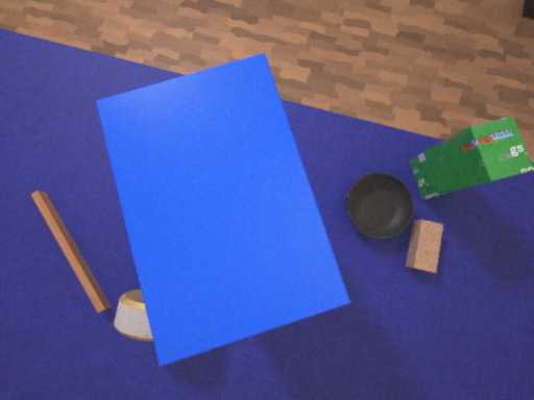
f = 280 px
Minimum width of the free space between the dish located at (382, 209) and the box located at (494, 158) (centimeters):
2.5 centimeters
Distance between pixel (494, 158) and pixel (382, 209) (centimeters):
13.9 centimeters
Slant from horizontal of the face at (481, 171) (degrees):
89°
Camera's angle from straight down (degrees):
8°
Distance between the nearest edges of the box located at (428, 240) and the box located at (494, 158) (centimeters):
3.1 centimeters
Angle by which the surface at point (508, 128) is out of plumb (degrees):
90°
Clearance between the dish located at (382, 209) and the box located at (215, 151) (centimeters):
8.1 centimeters
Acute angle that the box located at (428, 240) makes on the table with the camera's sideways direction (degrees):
76°
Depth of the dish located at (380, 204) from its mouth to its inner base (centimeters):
2.0 centimeters
